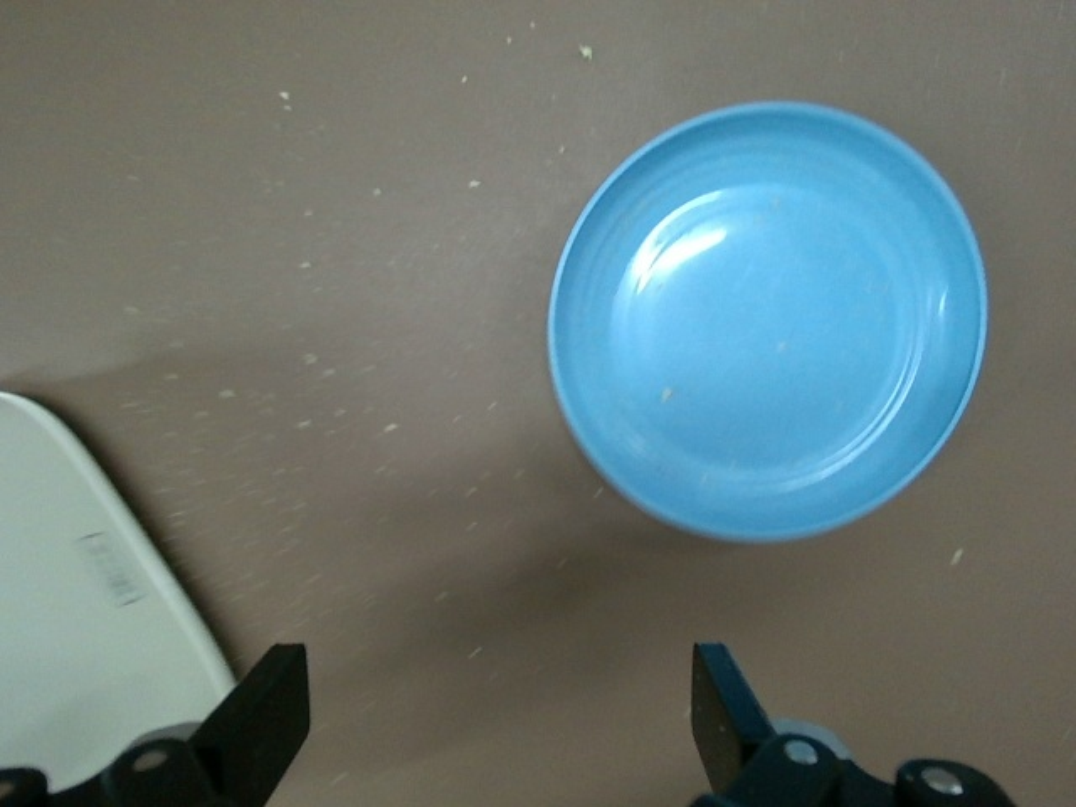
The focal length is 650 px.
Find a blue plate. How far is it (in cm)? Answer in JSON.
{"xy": [767, 306], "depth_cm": 31.1}
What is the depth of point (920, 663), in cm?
34.0
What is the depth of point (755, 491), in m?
0.32
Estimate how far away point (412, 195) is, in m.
0.32
